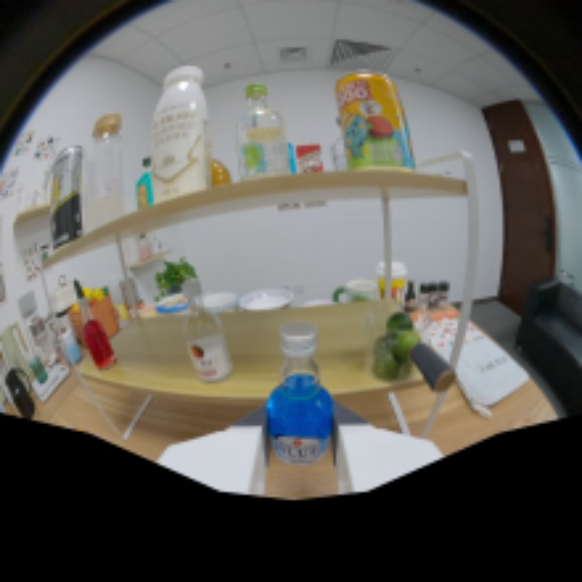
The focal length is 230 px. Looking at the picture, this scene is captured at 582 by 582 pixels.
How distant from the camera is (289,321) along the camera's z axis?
1.057ft

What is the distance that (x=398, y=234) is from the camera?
6.270 feet

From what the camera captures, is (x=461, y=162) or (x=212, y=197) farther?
(x=461, y=162)

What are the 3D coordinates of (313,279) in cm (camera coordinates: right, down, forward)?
(20.4, -10.8, 209.3)

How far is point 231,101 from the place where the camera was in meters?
1.550

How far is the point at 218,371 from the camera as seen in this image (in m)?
0.202

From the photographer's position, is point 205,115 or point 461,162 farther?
point 461,162

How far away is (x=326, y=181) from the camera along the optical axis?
0.415 ft

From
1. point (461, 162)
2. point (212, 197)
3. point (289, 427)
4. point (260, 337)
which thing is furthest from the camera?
point (461, 162)

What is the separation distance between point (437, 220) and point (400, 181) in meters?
2.266

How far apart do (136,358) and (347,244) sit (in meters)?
1.924

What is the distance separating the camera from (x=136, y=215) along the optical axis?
0.444ft

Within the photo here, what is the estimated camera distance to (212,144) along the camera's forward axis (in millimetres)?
1701

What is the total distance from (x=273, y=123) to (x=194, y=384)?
24.4 centimetres

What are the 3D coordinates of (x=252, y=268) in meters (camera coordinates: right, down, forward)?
(-0.349, -0.205, 2.078)

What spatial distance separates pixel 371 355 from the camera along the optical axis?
0.614 feet

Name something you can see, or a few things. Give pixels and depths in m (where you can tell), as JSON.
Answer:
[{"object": "green-capped clear bottle", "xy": [263, 138]}, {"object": "wooden two-level shelf", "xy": [302, 186], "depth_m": 0.128}, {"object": "white bottle", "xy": [181, 133], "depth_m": 0.131}, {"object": "red bottle", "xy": [99, 342], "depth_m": 0.215}, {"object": "yellow carton", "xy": [371, 120], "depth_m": 0.121}, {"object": "red-labelled bottle", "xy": [207, 345], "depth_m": 0.191}]

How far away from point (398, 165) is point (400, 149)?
0.013 metres
